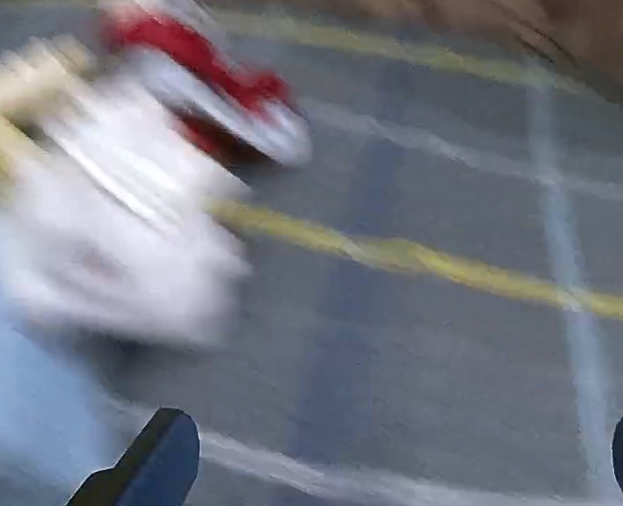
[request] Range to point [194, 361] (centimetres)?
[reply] About 18.6 cm from the camera.
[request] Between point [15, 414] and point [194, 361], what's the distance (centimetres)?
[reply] approx 7.4 cm
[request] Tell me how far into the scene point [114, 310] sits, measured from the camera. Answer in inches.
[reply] Around 6.0 in.
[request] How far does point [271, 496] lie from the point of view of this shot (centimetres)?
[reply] Estimated at 15.3 cm.
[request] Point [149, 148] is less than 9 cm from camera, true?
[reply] no
